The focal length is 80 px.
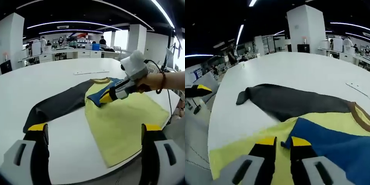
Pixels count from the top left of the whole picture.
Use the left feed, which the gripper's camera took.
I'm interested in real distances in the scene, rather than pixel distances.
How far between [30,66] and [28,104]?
2.631 feet

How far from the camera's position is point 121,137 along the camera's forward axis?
202 millimetres

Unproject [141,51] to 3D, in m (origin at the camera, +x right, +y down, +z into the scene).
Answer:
(2.835, -2.355, 3.636)

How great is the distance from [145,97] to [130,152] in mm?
320

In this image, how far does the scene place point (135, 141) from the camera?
0.187 metres

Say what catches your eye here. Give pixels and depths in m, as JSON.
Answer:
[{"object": "yellow shirt", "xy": [121, 124], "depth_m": 0.244}]

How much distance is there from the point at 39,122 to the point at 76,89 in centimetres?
23.7

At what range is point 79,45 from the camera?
4952 millimetres

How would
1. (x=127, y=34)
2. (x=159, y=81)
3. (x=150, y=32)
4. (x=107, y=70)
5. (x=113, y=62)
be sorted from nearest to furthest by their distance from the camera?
(x=159, y=81)
(x=107, y=70)
(x=113, y=62)
(x=150, y=32)
(x=127, y=34)

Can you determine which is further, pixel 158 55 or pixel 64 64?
pixel 158 55

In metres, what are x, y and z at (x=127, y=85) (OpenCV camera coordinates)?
(0.102, -0.019, 0.224)

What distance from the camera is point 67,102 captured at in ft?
1.038

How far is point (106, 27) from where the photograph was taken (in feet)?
17.121

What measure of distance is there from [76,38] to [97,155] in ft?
21.416

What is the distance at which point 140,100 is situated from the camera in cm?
35.3

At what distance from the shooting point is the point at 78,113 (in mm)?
279

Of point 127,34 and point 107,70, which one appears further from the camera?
point 127,34

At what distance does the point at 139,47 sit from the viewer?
3.460 metres
